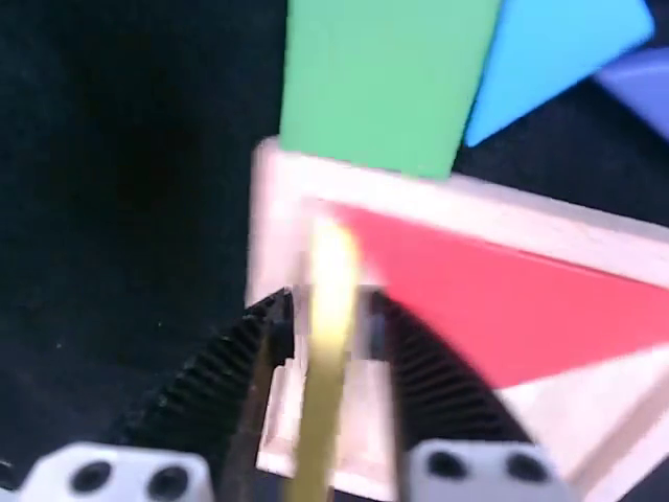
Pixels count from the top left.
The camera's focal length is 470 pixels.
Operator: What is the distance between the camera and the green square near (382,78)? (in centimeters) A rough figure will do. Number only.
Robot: 10
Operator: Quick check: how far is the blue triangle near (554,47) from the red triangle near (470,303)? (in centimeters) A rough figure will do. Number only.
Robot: 7
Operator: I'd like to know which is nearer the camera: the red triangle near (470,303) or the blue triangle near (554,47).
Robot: blue triangle
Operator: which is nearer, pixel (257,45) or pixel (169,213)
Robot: pixel (257,45)
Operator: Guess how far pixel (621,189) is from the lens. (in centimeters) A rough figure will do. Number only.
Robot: 11
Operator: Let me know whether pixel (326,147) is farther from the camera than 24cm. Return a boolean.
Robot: false
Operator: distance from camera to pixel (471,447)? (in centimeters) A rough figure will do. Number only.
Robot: 8
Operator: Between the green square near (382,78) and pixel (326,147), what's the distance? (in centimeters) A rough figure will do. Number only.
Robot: 2
